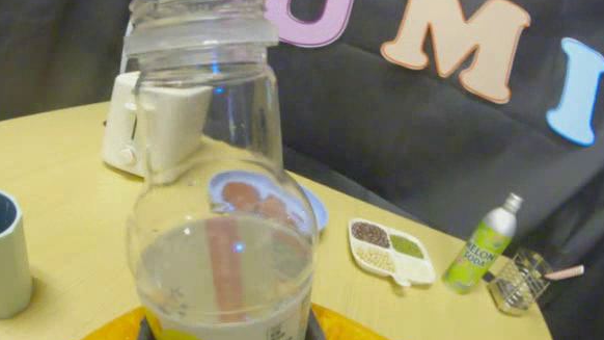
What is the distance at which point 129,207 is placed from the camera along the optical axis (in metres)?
0.43

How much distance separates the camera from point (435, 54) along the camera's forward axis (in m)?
0.74

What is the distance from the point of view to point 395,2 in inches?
28.59

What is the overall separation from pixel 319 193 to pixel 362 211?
9.7 centimetres

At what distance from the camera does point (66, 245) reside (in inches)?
12.31

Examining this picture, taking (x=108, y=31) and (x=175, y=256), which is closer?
(x=175, y=256)

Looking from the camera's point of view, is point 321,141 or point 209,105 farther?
point 321,141

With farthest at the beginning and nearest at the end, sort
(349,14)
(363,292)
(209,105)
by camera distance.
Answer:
1. (349,14)
2. (363,292)
3. (209,105)

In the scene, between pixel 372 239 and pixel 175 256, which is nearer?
pixel 175 256

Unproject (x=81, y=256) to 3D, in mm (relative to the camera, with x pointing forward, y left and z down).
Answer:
(309, 241, 112)

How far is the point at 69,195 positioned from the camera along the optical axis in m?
0.40

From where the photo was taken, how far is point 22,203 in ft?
1.13

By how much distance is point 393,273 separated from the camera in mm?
457

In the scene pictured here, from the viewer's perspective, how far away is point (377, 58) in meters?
0.79

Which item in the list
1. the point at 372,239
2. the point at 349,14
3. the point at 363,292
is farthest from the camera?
the point at 349,14

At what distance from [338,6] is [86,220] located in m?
0.79

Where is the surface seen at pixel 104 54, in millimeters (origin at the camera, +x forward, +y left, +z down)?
(808, 554, -393)

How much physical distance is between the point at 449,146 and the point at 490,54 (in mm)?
284

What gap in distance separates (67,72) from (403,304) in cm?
94.9

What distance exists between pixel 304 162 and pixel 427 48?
1.588 ft

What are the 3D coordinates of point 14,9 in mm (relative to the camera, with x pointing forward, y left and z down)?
(452, 595, -415)

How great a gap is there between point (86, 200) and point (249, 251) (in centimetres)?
42.9

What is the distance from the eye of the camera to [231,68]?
8.1 cm
